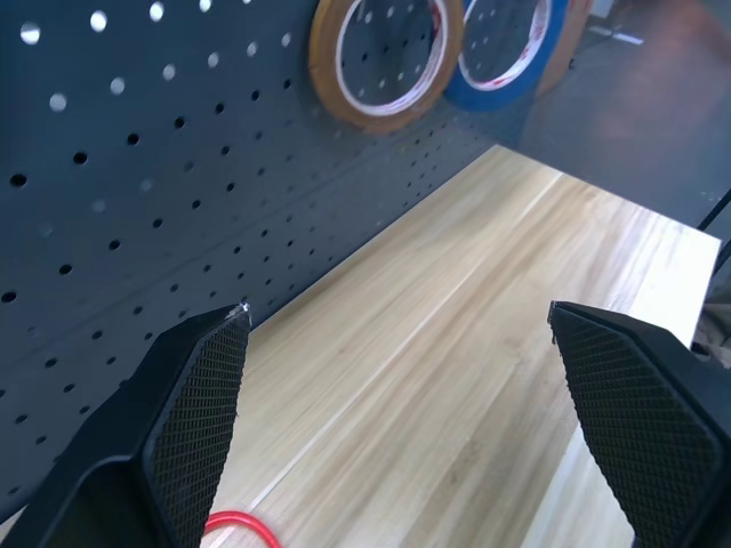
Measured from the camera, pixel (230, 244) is 11.2 in away.
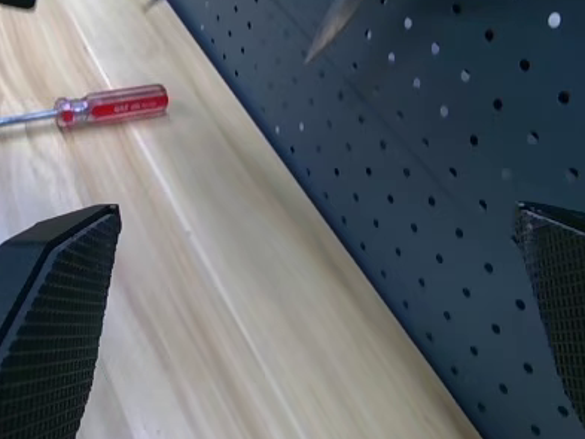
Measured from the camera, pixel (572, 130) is 9.8 in away.
